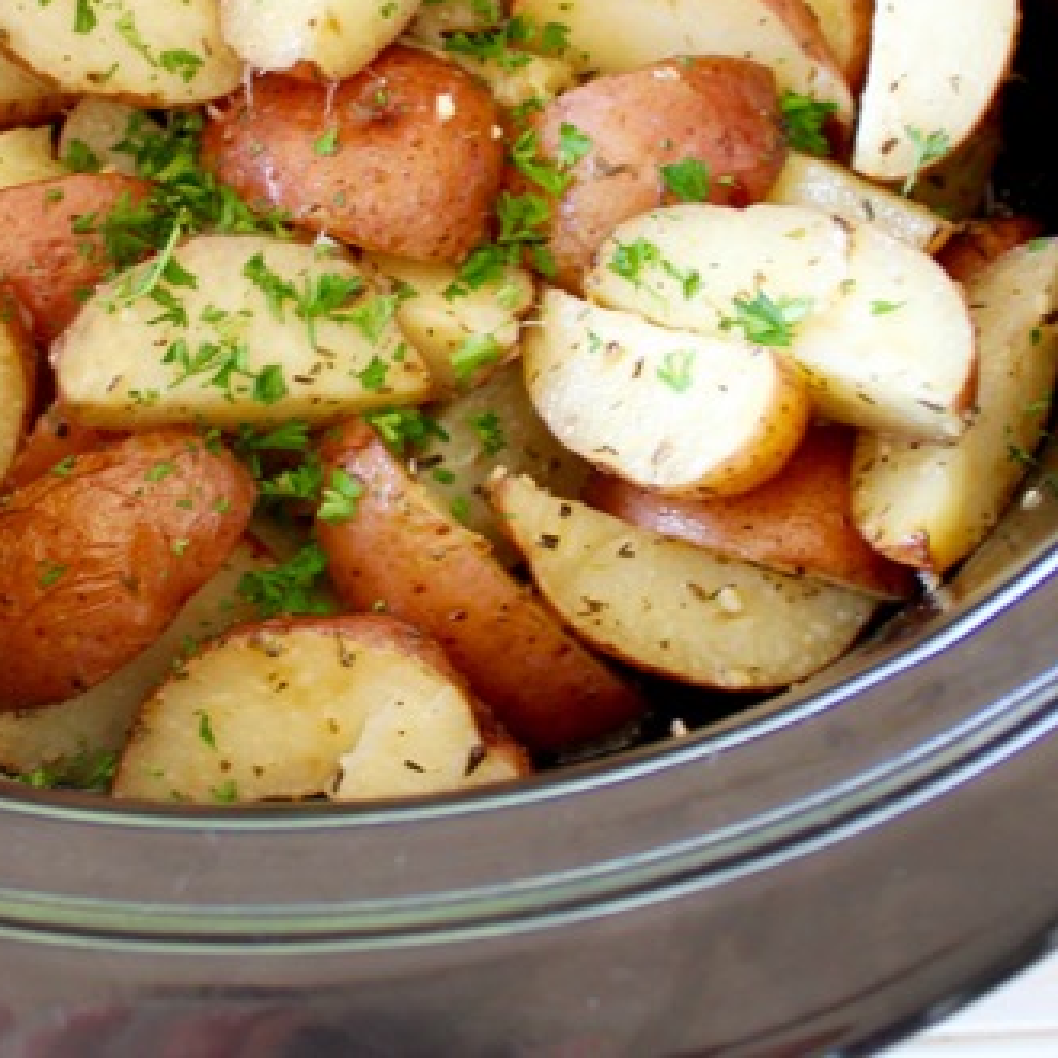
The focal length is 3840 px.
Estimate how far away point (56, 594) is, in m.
0.563
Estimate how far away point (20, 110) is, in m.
0.632
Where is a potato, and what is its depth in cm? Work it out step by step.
Location: (312, 719)
Edges: (133, 726), (511, 738)
Apparent size = sqrt((511 - 133)**2 + (738 - 726)**2) = 378 px
Real size ~ 5.5 cm
Depth = focal length * real size / apparent size = 3840 * 5.5 / 378 = 55.9 cm
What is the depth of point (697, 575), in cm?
58.2
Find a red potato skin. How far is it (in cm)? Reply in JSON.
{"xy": [84, 565], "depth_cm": 56.3}
